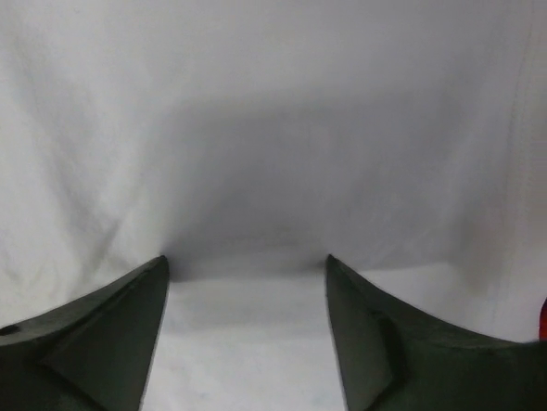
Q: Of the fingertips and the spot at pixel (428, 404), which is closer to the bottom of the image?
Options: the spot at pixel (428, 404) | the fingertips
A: the spot at pixel (428, 404)
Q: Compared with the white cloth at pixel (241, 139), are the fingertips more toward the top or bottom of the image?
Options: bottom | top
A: bottom
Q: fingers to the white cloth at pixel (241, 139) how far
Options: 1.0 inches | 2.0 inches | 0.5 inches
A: 2.0 inches
